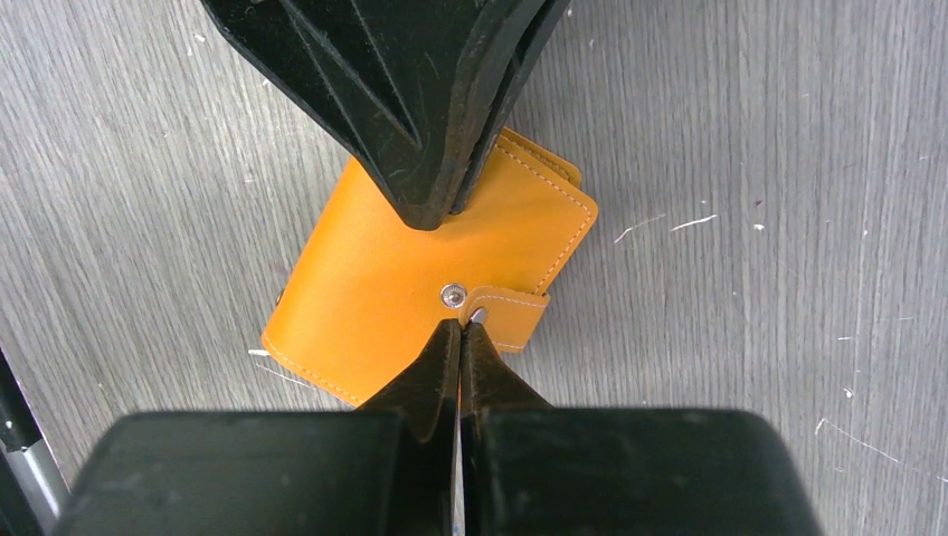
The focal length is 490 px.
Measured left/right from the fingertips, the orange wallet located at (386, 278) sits 24 mm left.
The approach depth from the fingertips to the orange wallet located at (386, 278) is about 18 mm.
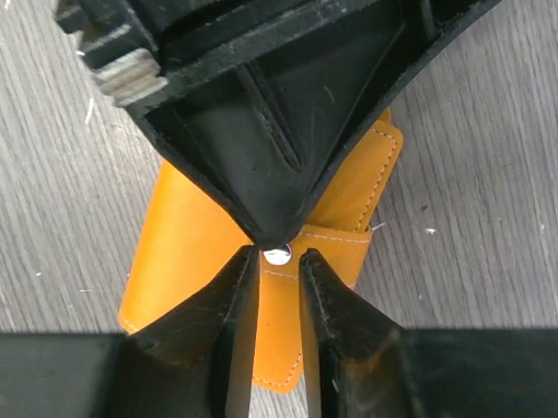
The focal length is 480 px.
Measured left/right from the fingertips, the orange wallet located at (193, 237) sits 29 mm left.
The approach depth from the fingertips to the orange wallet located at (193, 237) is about 13 mm.
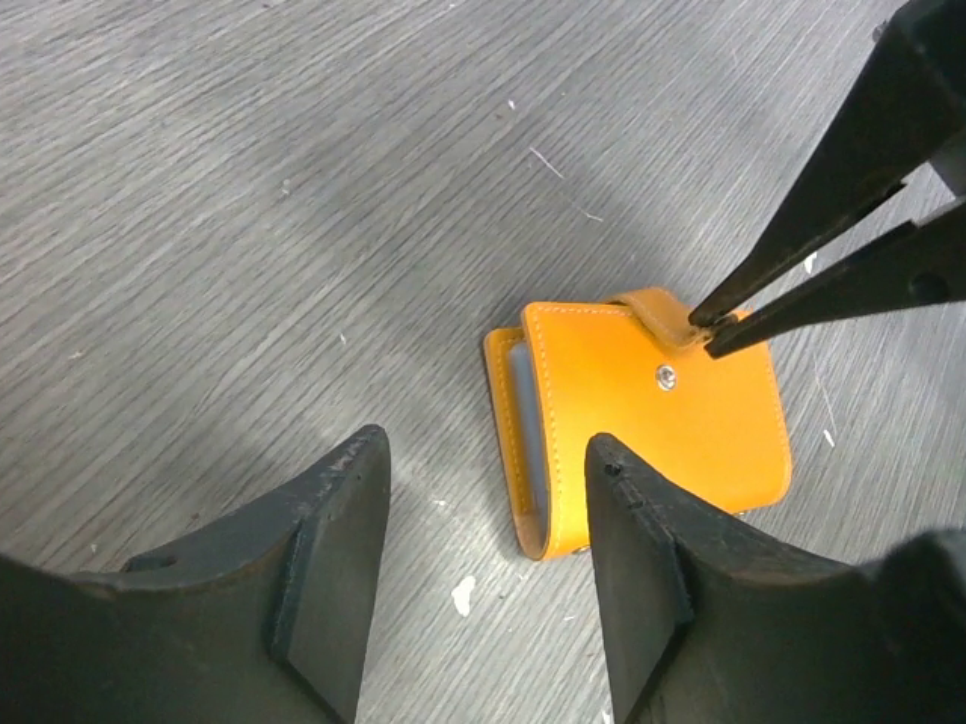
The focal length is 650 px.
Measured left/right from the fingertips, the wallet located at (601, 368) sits 35 mm right.
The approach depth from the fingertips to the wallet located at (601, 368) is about 48 mm.
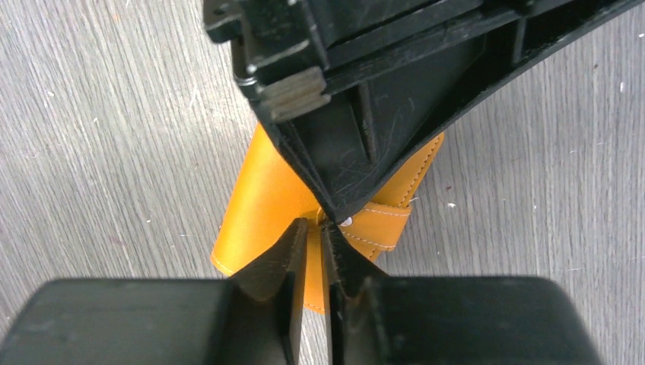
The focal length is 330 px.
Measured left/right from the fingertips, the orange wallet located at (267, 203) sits 20 mm left.
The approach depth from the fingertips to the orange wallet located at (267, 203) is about 6 mm.
